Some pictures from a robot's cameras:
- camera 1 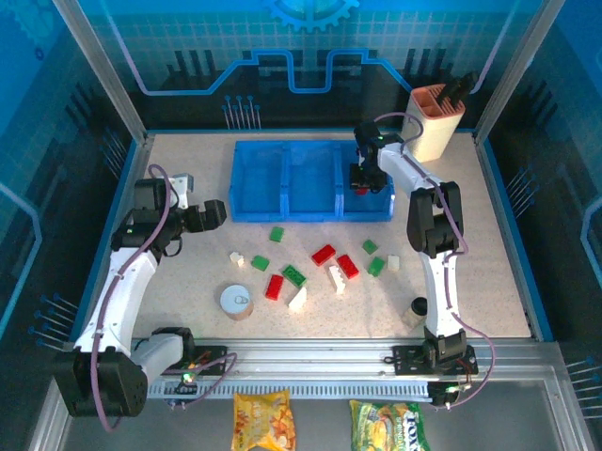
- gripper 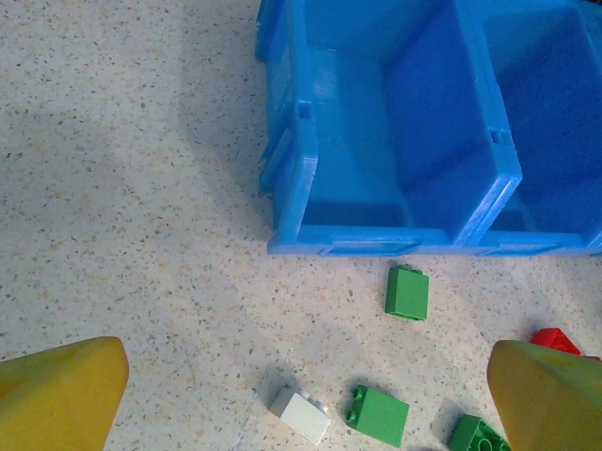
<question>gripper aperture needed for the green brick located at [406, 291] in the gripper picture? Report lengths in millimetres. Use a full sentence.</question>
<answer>A gripper closing on the green brick located at [406, 291] in the gripper picture needs an opening of about 36 millimetres.</answer>
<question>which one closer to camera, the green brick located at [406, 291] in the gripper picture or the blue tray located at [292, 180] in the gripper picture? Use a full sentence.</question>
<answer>In the comparison between the green brick located at [406, 291] in the gripper picture and the blue tray located at [292, 180] in the gripper picture, the closer to the camera is the blue tray.</answer>
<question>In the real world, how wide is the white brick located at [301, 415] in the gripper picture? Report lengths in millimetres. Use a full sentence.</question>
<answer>To fit around the white brick located at [301, 415] in the gripper picture, the fingers should spread 21 millimetres.</answer>
